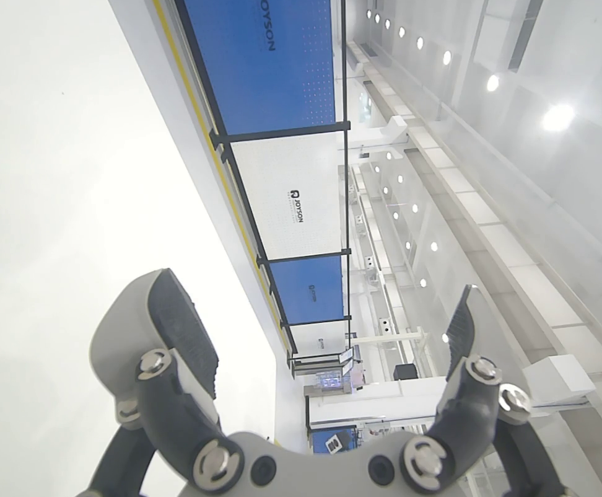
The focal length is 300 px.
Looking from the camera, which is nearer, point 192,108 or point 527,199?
point 192,108

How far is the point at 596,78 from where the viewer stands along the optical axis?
2.175 meters

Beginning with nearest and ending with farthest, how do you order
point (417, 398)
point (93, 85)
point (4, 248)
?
point (4, 248) → point (93, 85) → point (417, 398)

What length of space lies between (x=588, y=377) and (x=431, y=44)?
4.936 meters

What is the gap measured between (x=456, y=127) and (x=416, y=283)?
2634mm

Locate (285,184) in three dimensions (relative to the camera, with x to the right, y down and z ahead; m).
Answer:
(-0.134, -0.562, 2.567)

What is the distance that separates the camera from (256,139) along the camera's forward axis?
2.319 metres

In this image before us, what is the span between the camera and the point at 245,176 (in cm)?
252.9

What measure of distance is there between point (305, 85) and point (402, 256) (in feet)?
14.169

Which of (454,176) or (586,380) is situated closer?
(586,380)

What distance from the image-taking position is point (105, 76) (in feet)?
1.073

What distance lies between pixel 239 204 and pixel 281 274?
3.090ft

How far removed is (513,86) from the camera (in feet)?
10.076

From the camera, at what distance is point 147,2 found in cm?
159.8

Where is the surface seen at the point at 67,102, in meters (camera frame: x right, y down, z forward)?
(-0.206, -0.129, 0.271)

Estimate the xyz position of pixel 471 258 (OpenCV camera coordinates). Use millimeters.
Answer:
(2428, 133, 3839)

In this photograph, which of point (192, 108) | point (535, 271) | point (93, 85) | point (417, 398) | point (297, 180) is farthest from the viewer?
point (417, 398)

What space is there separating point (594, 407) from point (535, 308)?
3.216ft

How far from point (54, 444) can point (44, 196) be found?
0.188 meters

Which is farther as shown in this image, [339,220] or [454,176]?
[454,176]

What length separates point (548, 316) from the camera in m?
2.648

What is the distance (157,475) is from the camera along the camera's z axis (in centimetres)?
31.3

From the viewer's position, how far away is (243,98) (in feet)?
7.023
